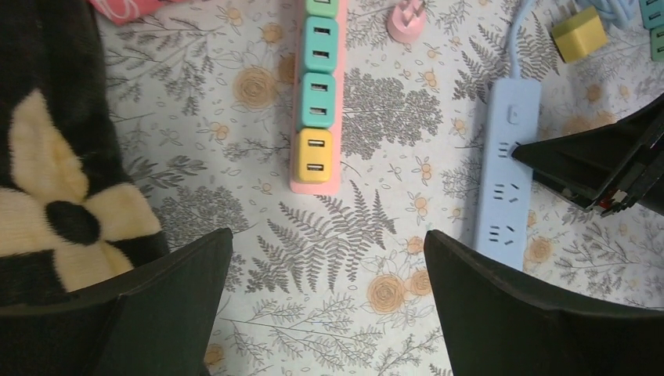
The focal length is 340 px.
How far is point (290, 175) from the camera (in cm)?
29.9
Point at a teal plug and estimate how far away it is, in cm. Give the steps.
Location: (316, 89)
Edges: (315, 127), (320, 74)
Size in pixels = sqrt((320 - 315)^2 + (127 - 74)^2) = 53 px
Physical size: about 4.0 cm
Distance = focal length * physical size / size in pixels = 340 * 4.0 / 53 = 25.7 cm
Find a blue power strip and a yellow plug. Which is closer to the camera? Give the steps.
Blue power strip: pixel (510, 128), depth: about 34.4 cm
Yellow plug: pixel (314, 139), depth: about 25.2 cm
Compare the depths: 25.2 < 34.4
Answer: yellow plug
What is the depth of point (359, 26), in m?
0.335
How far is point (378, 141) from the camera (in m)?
0.339
